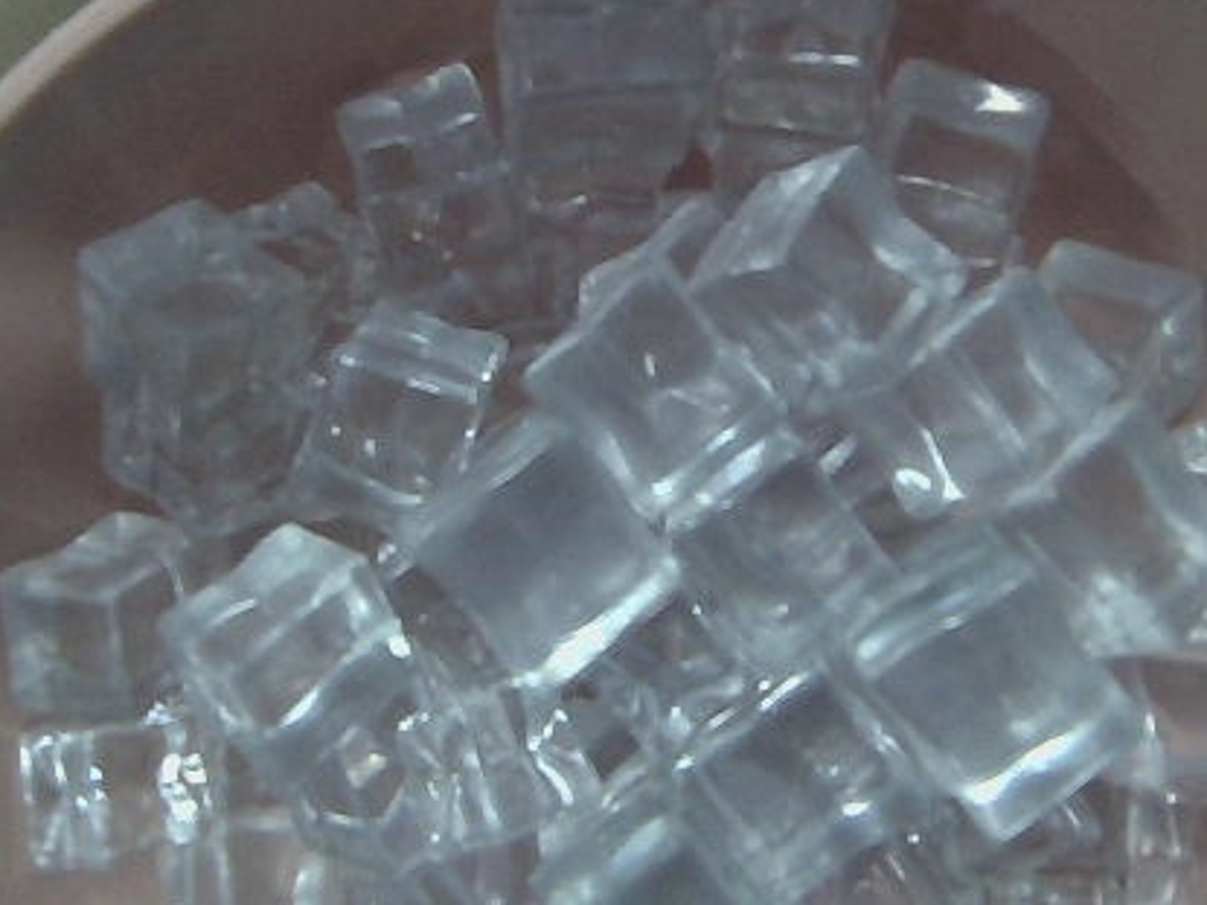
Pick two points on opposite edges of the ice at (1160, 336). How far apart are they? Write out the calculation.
Physical span ≈ 2.4 cm
Edge pixels: (1093, 244), (1198, 388)
Span in pixels = sqrt((1198 - 1093)^2 + (388 - 244)^2) = 178 px
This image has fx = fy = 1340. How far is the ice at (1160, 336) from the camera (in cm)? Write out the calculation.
Distance = focal length * physical span / span in pixels = 1340 * 2.4 / 178 = 18.1 cm
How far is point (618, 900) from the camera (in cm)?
15.4
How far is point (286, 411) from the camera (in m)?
0.177
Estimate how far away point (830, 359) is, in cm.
16.8
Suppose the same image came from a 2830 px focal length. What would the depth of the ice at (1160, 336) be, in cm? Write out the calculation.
Distance = focal length * physical span / span in pixels = 2830 * 2.4 / 178 = 38.2 cm
